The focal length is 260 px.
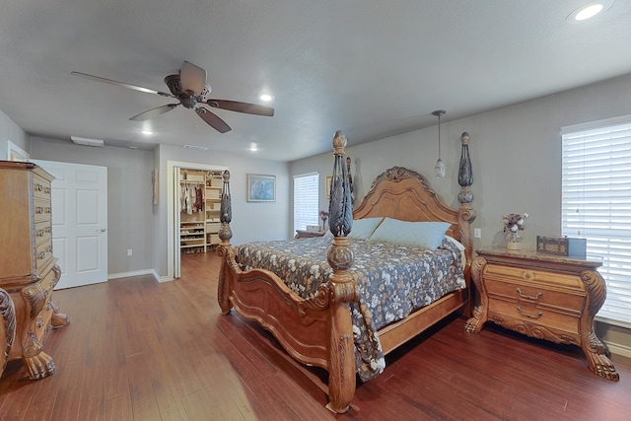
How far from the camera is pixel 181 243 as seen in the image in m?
7.06

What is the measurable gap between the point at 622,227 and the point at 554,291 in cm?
81

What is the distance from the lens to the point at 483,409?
164 centimetres

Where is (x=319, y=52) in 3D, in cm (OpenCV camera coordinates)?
(3, -112, 187)

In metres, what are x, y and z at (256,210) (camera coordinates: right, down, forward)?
(-1.32, 0.00, 5.94)

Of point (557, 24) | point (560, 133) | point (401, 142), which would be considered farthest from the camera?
point (401, 142)

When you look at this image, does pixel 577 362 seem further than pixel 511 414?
Yes

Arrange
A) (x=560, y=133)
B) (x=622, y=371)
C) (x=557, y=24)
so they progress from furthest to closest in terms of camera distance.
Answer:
(x=560, y=133) → (x=622, y=371) → (x=557, y=24)

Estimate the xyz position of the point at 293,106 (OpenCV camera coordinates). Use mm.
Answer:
(-241, -1126, 2873)

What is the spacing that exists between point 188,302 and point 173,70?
2801 millimetres

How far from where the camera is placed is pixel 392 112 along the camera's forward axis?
3.11 metres

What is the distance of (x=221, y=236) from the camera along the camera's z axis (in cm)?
307

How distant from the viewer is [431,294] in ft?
8.05

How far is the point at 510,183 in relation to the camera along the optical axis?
291 cm

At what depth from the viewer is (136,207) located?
16.5 feet

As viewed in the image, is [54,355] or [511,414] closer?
[511,414]

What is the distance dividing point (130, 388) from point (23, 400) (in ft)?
2.15

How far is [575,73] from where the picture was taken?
7.19ft

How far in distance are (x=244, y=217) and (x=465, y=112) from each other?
444 cm

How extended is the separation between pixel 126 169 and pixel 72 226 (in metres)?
1.29

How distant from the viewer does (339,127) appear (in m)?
3.67

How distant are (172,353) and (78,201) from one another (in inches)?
137

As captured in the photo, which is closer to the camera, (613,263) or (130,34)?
(130,34)
